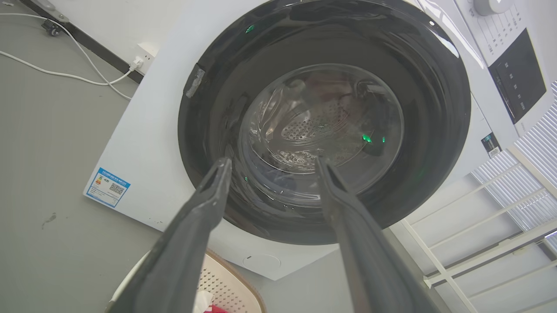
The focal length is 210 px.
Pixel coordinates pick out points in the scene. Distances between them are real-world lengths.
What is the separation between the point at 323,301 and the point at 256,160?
73.0 cm

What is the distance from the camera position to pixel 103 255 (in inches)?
18.40

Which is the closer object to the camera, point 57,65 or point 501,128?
point 501,128

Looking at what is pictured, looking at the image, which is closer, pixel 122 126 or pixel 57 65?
pixel 122 126

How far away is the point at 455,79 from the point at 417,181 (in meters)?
0.197

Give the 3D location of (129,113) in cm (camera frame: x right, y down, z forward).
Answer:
(-26.4, -6.7, 37.6)

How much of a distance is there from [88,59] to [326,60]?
1.014 metres

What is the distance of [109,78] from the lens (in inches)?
33.38

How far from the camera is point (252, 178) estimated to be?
45.4cm

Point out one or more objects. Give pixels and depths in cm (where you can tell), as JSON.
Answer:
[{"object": "basket", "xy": [226, 286], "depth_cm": 50.9}, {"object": "white rack", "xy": [478, 226]}]

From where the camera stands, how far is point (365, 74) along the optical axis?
0.344m

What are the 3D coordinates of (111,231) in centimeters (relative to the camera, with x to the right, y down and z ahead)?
(-40.9, 20.1, 51.1)

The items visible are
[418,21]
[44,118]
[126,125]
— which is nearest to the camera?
[418,21]

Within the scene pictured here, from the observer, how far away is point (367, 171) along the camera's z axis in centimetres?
46.1

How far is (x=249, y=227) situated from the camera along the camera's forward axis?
48.6cm

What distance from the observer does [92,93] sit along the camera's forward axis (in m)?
0.746

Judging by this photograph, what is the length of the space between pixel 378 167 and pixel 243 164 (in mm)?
279

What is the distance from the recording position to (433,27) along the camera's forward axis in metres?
0.289
